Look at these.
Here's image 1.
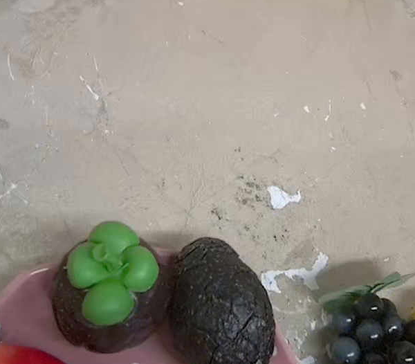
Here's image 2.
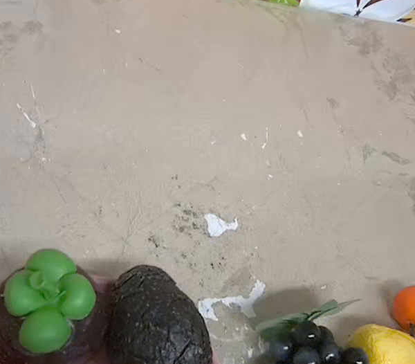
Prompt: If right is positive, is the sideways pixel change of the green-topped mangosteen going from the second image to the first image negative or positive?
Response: Positive.

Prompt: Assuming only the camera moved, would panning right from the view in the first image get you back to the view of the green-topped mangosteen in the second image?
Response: Yes.

